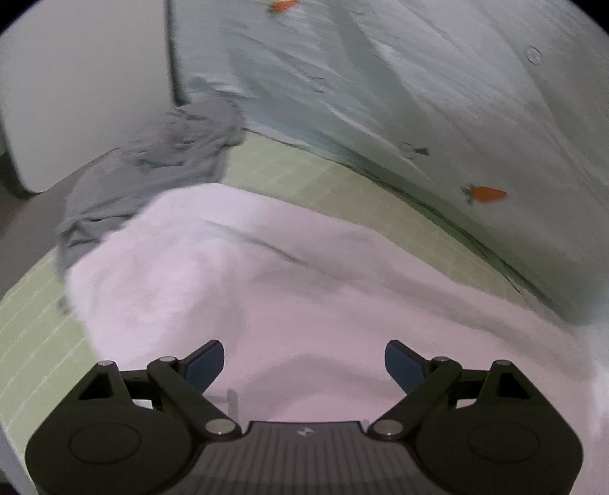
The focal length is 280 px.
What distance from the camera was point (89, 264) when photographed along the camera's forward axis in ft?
0.839

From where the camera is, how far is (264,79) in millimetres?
442

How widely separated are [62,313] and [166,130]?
13.36 inches

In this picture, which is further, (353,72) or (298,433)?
(353,72)

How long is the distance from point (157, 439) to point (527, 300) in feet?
1.708

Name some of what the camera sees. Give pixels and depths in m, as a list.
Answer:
- crumpled grey garment (152, 171): 0.362 m
- green checked sheet (305, 179): 0.439 m

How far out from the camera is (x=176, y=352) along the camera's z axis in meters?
0.235

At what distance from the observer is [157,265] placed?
0.282m

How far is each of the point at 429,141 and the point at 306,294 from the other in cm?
27.9

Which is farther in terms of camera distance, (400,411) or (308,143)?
(308,143)

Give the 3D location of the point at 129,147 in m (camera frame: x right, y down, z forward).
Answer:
(-0.286, -0.199, 0.366)

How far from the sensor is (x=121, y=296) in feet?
0.830

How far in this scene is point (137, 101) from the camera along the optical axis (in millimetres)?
430

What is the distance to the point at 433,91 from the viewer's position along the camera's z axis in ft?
0.977

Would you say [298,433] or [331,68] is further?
[331,68]

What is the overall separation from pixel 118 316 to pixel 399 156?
0.432m

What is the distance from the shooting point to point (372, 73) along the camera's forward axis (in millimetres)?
331

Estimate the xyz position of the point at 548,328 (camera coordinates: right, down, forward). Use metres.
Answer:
(0.389, 0.093, 0.327)
